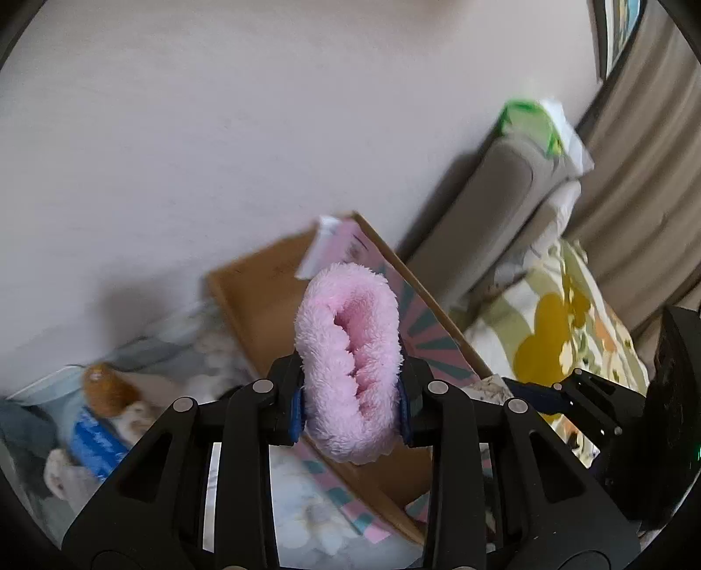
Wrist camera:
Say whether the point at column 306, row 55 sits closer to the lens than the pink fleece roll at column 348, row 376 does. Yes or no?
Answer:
no
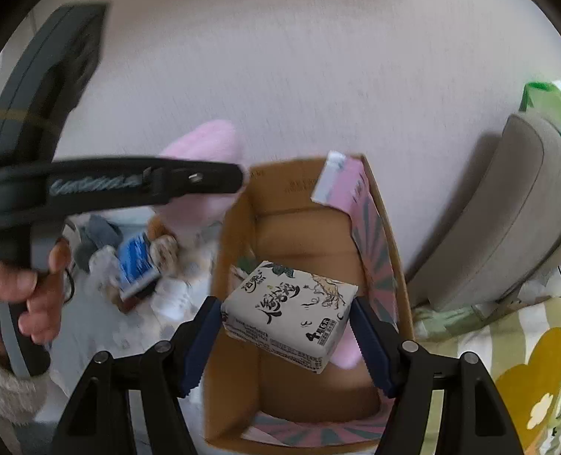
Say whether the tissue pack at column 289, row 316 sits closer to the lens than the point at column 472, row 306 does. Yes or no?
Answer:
yes
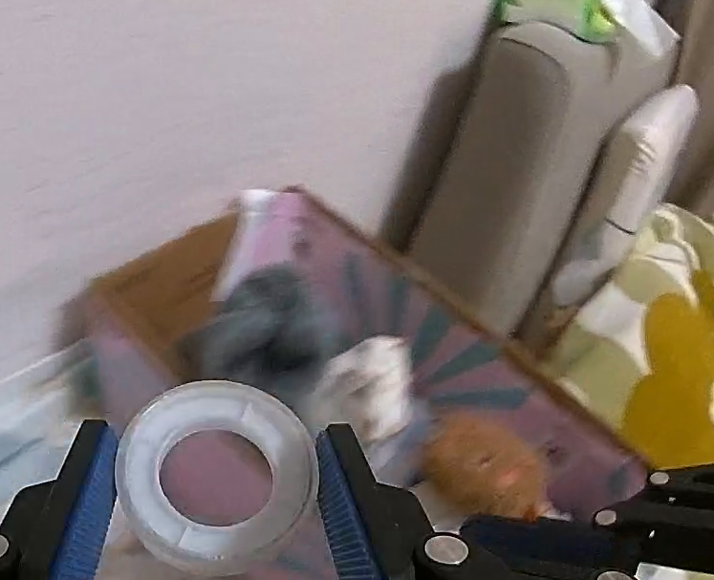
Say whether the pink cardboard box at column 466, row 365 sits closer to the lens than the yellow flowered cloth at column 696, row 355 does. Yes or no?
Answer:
yes
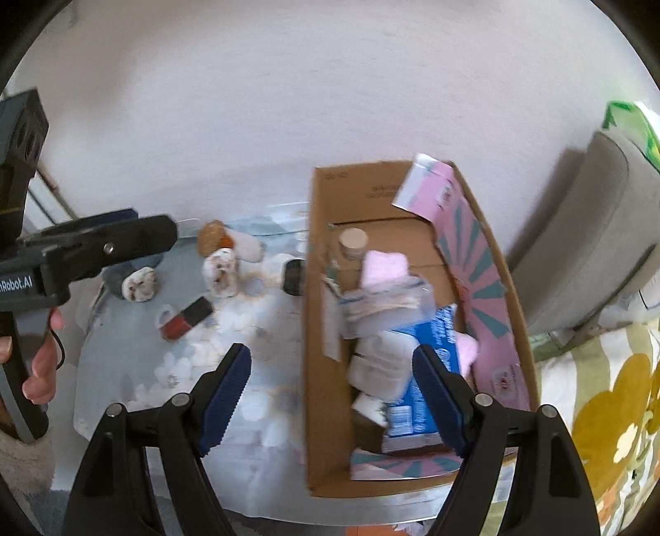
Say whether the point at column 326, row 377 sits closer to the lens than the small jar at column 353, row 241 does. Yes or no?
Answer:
yes
